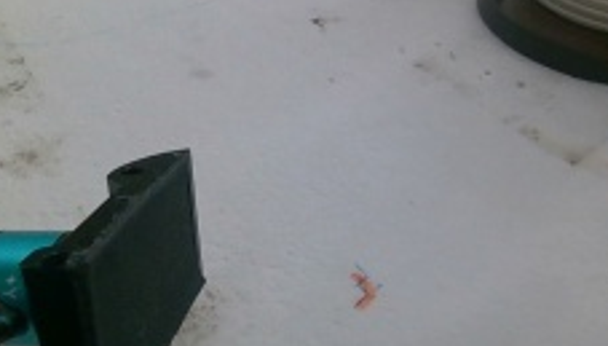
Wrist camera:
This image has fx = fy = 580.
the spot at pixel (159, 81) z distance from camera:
21.5 cm
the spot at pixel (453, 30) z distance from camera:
25.4 cm
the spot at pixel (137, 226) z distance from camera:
8.3 cm
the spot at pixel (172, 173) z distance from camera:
9.7 cm
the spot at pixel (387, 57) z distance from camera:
23.4 cm
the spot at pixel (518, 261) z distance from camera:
15.9 cm
